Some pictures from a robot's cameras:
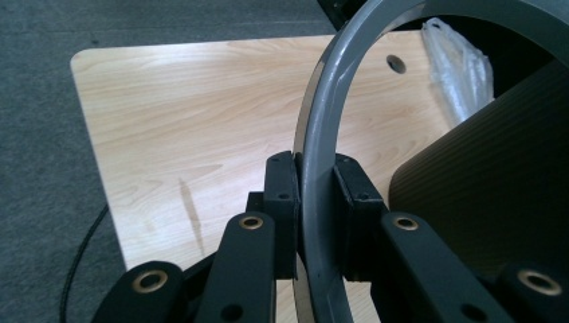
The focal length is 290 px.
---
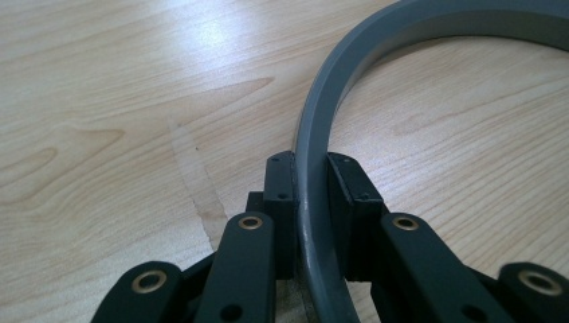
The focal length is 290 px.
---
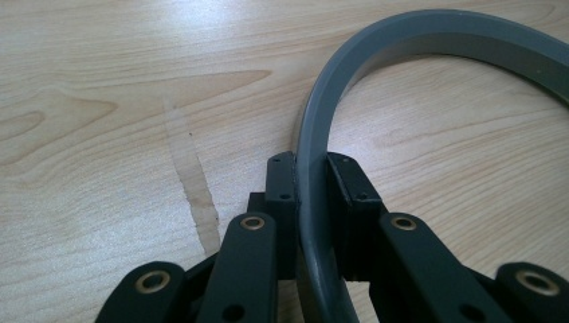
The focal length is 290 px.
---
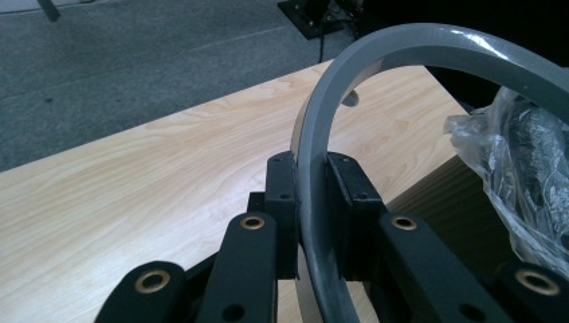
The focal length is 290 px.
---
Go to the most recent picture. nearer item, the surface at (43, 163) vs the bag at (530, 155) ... the bag at (530, 155)
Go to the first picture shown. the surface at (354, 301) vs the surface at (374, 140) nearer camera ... the surface at (354, 301)
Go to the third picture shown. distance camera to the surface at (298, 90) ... 148 mm
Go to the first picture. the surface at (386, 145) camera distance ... 483 mm
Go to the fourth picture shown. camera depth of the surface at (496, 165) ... 194 mm
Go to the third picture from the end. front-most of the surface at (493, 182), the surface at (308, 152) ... the surface at (308, 152)
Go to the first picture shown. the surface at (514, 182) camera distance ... 290 mm
